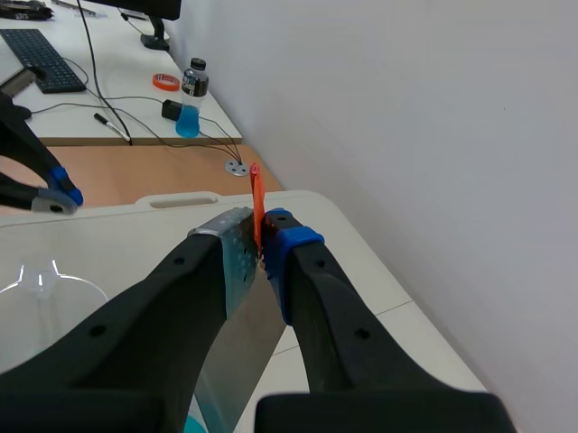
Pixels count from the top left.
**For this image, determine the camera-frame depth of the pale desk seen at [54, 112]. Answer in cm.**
Maybe 89.9 cm.

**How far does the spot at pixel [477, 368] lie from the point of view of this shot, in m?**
About 0.612 m from the camera.

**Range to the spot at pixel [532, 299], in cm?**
Somewhere near 52.6 cm.

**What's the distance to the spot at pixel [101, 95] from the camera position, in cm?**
The spot at pixel [101, 95] sits about 102.3 cm away.

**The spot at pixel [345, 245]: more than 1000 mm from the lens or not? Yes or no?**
no

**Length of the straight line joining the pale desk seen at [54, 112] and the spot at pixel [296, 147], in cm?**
Just about 63.1 cm.

